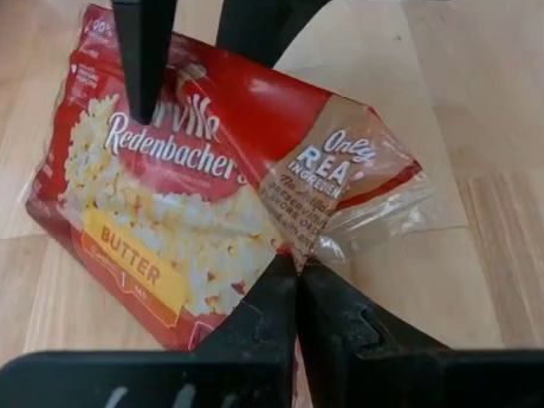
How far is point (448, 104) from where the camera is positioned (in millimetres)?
181

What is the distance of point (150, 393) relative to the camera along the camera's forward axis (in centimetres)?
3.5

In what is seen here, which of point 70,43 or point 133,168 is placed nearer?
point 133,168

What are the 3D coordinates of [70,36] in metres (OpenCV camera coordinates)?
(-0.138, -0.115, 0.256)

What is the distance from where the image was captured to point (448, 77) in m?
0.19

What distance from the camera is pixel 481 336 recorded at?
13.3 cm

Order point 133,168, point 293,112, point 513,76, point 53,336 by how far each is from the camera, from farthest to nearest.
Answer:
point 513,76 > point 53,336 > point 133,168 > point 293,112

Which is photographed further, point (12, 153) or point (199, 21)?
point (199, 21)

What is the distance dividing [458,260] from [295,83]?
92mm

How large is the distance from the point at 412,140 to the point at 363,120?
84 mm

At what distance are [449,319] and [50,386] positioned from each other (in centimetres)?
13.4

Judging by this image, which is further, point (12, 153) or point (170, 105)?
point (12, 153)

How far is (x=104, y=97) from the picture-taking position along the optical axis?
13.5 cm

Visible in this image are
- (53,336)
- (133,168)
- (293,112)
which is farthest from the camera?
(53,336)

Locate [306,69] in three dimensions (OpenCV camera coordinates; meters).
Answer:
(0.018, -0.072, 0.207)

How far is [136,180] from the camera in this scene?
128 mm

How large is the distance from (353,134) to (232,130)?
0.03 m

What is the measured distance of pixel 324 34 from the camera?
0.22 metres

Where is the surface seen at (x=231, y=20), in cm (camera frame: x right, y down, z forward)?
(-1.5, -6.8, 14.2)

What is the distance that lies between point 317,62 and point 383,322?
17.1 cm

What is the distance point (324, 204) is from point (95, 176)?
86 millimetres

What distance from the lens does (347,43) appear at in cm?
21.2

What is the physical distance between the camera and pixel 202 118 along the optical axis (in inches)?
4.60
